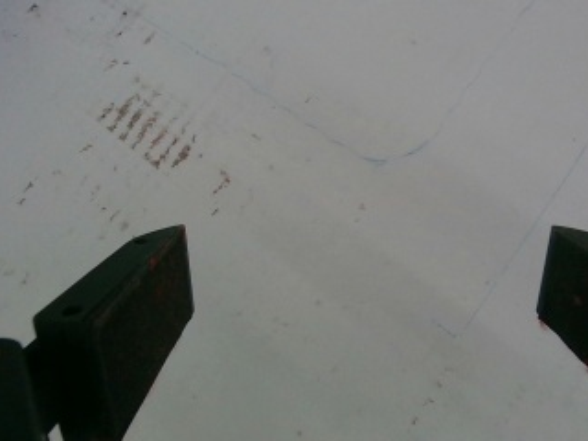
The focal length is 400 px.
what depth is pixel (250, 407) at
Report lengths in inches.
8.5
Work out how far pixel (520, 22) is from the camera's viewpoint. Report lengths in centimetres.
24.2
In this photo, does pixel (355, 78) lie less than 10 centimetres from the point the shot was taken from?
No.
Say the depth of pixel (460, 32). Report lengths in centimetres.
24.9
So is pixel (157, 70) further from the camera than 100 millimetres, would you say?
Yes.
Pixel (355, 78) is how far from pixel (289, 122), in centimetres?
5.1
